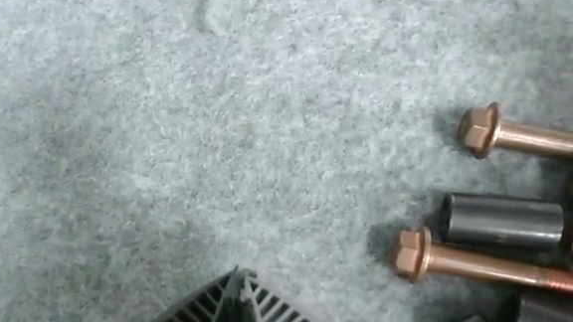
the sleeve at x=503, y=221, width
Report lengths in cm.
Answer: 1.6 centimeters
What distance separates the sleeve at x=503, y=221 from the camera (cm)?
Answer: 15.0 centimeters
